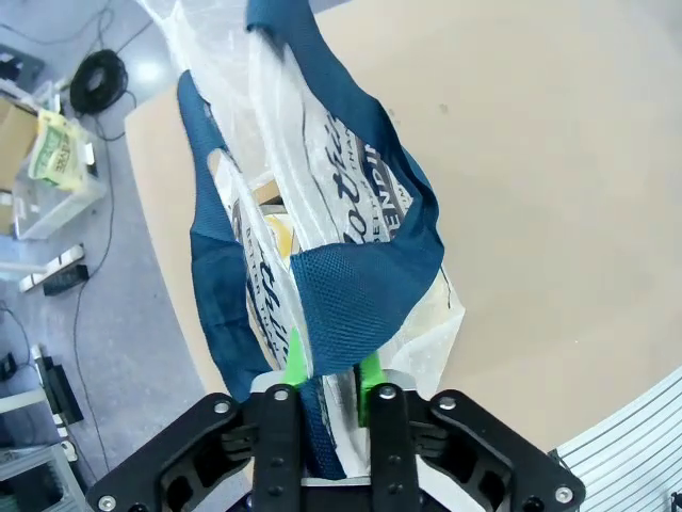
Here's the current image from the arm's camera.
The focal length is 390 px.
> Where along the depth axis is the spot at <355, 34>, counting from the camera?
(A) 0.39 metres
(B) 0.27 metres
A
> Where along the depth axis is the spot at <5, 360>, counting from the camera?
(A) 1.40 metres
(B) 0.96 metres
A
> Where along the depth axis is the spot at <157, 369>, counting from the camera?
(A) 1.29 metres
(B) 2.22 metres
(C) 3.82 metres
A
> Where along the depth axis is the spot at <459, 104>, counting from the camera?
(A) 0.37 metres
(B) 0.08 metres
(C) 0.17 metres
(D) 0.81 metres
A
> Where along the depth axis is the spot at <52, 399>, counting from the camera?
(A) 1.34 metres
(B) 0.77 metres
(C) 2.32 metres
A
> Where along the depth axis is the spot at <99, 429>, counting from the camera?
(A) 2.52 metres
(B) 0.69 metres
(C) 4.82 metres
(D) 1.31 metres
D
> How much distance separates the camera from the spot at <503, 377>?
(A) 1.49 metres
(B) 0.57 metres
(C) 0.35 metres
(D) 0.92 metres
C
